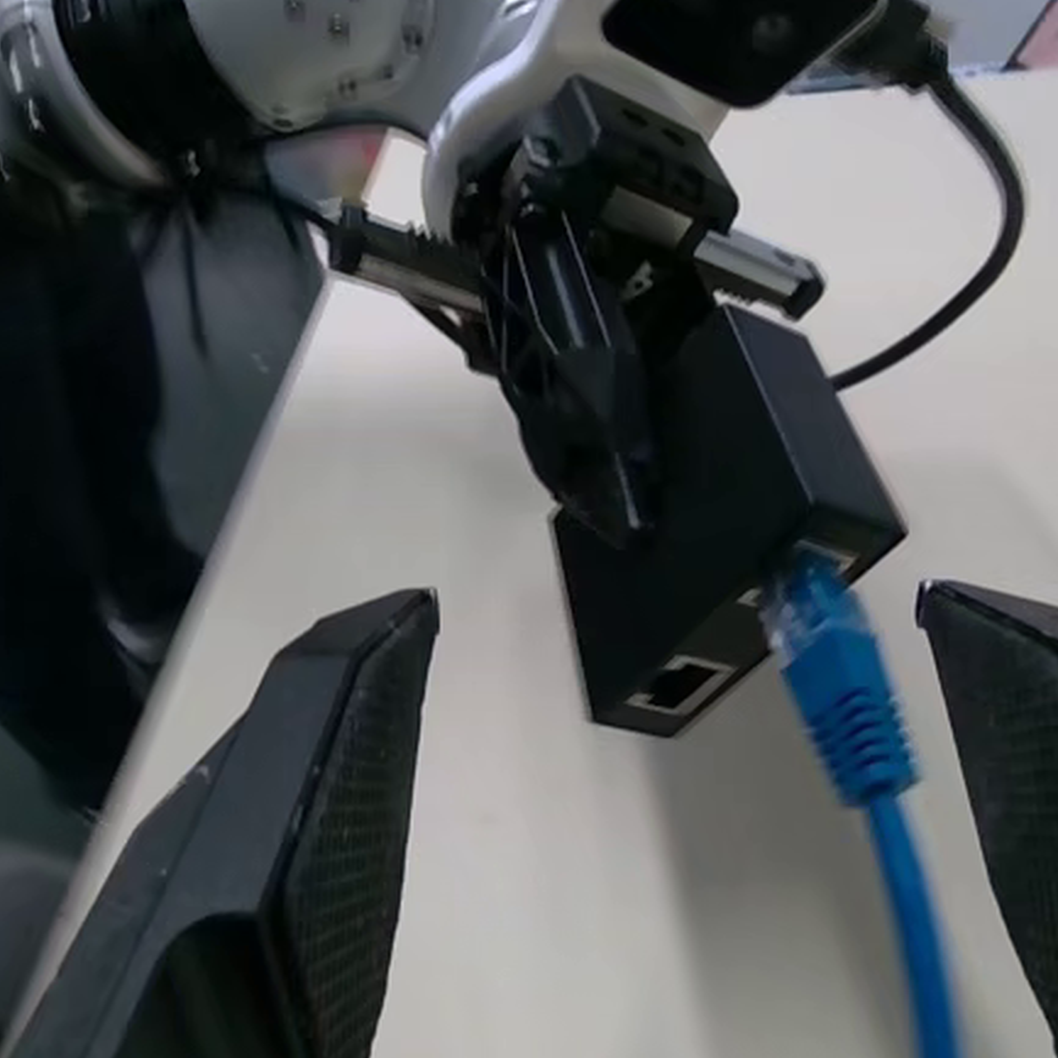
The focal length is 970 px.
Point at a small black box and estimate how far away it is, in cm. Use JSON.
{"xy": [768, 470], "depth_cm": 13.7}
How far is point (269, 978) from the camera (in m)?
0.060
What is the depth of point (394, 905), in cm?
8.2
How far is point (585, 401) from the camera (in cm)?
15.6
